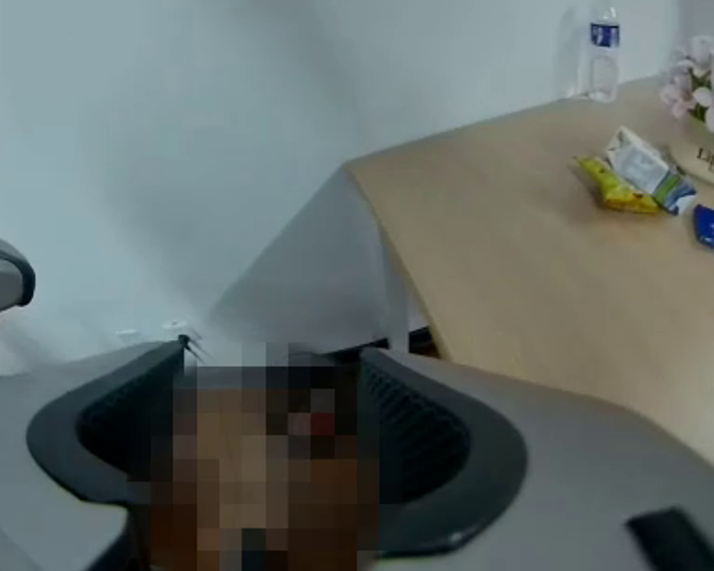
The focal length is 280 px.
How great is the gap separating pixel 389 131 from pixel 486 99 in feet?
0.673

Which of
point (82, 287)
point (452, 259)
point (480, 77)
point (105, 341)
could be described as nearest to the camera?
point (452, 259)

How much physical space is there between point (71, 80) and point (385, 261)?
2.221ft

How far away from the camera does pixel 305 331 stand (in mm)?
835

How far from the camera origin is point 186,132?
1.163 ft

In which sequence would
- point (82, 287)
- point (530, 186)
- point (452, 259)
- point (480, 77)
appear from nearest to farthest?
point (452, 259)
point (530, 186)
point (480, 77)
point (82, 287)

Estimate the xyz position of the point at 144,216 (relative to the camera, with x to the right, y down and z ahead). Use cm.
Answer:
(-42.0, -12.1, 44.0)

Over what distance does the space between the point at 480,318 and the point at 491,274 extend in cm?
5.1

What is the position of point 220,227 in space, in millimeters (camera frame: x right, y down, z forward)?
(-272, -109, 509)

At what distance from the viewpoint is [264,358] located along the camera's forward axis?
0.903 meters

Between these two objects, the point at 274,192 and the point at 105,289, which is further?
the point at 105,289

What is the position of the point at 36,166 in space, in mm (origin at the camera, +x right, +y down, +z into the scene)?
(-617, -196, 283)

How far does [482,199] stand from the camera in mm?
339

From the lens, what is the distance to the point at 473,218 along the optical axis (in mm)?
323

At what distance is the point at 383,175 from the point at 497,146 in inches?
7.71

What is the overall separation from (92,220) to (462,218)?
0.678m

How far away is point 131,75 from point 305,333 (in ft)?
2.529

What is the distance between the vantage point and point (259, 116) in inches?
14.68

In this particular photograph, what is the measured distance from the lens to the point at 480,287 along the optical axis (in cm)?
26.7

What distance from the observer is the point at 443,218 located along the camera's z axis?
0.332 m

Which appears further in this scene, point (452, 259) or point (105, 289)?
point (105, 289)

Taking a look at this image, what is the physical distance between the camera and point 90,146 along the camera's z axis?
305mm
